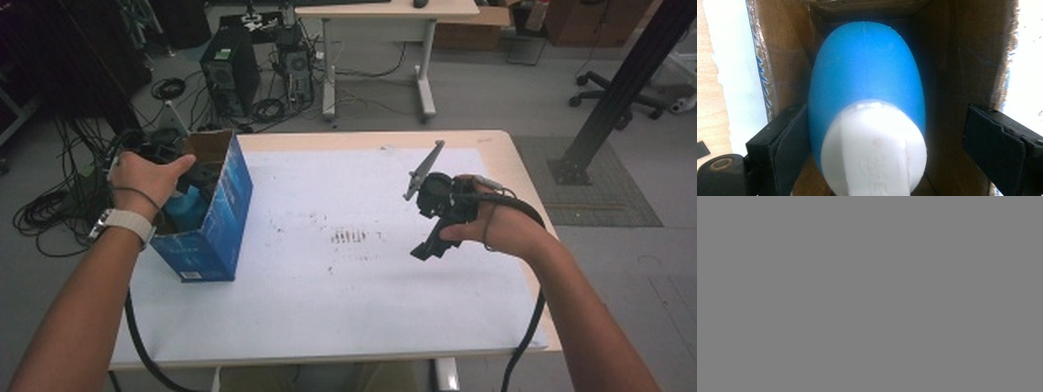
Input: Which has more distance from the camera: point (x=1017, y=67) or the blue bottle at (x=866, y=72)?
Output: point (x=1017, y=67)
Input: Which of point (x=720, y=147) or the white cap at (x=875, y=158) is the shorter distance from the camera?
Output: the white cap at (x=875, y=158)
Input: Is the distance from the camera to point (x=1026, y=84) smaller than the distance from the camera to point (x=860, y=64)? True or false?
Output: false
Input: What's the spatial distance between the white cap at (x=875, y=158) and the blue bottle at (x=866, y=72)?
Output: about 33mm
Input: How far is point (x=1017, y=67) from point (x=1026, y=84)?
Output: about 28mm
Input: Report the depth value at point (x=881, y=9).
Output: about 177mm
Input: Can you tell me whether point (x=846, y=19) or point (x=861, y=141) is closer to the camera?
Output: point (x=861, y=141)
